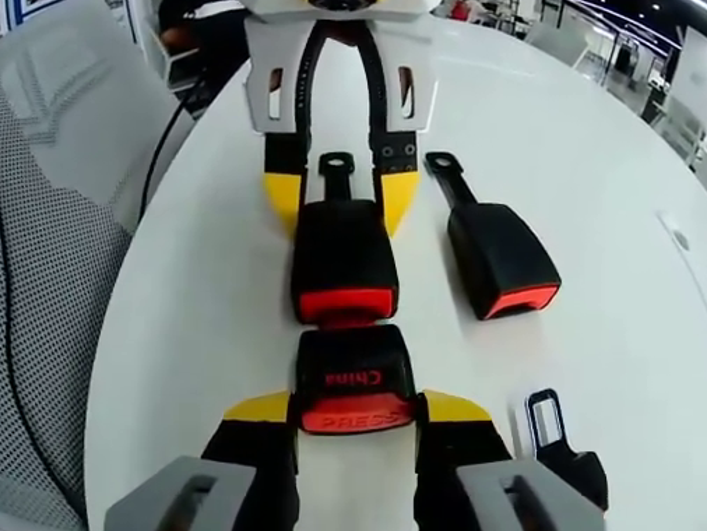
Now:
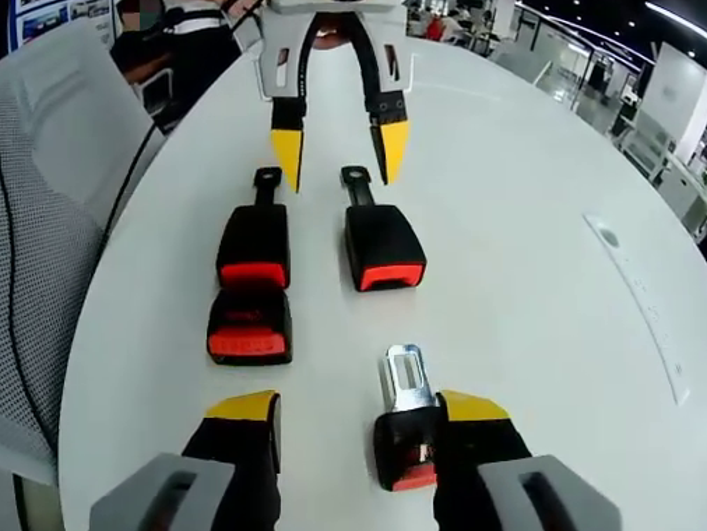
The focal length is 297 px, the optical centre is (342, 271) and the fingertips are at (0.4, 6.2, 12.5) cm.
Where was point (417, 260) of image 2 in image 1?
[552, 281]
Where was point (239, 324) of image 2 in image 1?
[349, 393]
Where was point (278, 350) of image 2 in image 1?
[403, 420]
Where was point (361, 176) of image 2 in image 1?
[449, 165]
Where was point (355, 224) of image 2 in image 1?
[471, 233]
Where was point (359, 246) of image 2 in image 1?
[485, 264]
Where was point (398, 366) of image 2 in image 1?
[536, 417]
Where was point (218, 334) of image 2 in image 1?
[319, 409]
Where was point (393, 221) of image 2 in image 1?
[513, 228]
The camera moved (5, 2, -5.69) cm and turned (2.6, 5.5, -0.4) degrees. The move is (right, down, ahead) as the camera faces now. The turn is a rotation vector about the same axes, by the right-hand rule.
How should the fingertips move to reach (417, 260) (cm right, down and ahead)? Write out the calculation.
Match in image 1: (552, 281)
Lens distortion: too large to triangulate
Depth by eye ~ 20.2 cm
Right of the camera = (x - centre x) * depth / focal length = (417 - 342) * 20.2 / 297 = 5.1 cm
Down from the camera = (y - centre y) * depth / focal length = (260 - 271) * 20.2 / 297 = -0.7 cm
Offset = (right, down, depth) - fingertips = (5.1, -0.7, 20.2) - (0.4, 6.2, 12.5) = (4.7, -6.9, 7.7) cm
Would the fingertips close on that exact spot? no
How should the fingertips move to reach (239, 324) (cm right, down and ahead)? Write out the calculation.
Match in image 1: (349, 393)
Lens distortion: small
Without the rotation = (349, 393) rotated by (-2.6, -5.5, 0.4) degrees = (319, 409)
Parallax in y = 409 - 324 = 85 px
Pixels from centre = 409 - 271 = 138 px
Depth = (focal length * move down - pixels from centre * move ahead) / parallax = (297 * 2 - 138 * (-5.69)) / 85 = (594 - (-785.22)) / 85 = 1379.22 / 85 = 16.2 cm
Right of the camera ~ -6.0 cm
Down from the camera ~ 3.1 cm
Offset = (right, down, depth) - fingertips = (-6.0, 3.1, 16.2) - (0.4, 6.2, 12.5) = (-6.4, -3.1, 3.7) cm
Would the fingertips close on that exact spot? no
